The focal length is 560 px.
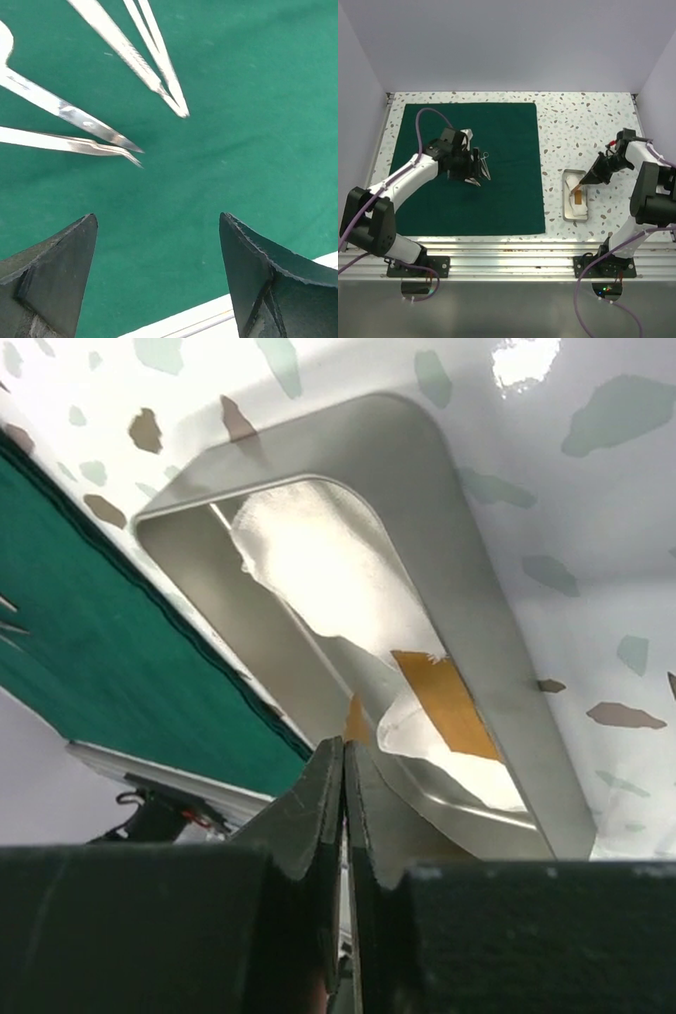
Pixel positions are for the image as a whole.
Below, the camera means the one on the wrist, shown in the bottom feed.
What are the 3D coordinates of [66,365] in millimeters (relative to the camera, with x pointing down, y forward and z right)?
(-90, 162, -79)

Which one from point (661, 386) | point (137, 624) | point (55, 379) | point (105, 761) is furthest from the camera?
point (105, 761)

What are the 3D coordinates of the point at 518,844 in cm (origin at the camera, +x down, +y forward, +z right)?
(7.6, 24.6, 8.1)

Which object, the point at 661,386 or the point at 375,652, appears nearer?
the point at 661,386

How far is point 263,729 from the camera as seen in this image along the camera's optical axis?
31.9 cm

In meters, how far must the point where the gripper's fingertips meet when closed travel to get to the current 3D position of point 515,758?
0.048

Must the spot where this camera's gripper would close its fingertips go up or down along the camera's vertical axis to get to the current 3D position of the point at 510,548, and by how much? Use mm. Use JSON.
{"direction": "up", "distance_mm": 51}

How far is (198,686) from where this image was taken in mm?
320

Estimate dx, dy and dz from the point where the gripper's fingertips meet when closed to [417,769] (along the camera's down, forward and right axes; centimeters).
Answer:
(2.4, 11.4, 3.6)

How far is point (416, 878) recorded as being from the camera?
0.128ft

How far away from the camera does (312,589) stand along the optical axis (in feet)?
0.552

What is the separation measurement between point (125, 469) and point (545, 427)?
0.142 m

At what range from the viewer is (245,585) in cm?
18.9

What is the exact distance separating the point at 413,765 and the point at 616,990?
0.236 meters

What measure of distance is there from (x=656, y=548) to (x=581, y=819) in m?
0.122

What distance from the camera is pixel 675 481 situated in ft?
0.328

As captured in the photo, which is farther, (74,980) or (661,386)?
(661,386)

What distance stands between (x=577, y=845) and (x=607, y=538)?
130 millimetres

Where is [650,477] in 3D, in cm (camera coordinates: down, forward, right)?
(-3.7, 10.2, 5.8)

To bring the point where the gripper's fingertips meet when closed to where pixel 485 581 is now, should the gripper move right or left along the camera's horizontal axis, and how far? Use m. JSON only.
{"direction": "right", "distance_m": 0.034}

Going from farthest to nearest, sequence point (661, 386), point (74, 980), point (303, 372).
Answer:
1. point (303, 372)
2. point (661, 386)
3. point (74, 980)

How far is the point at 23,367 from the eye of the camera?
6.79 inches

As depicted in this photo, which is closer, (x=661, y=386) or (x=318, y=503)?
(x=661, y=386)

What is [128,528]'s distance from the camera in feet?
0.721

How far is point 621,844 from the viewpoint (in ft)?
0.716

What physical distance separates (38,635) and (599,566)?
407 mm

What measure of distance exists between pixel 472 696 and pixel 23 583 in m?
0.305
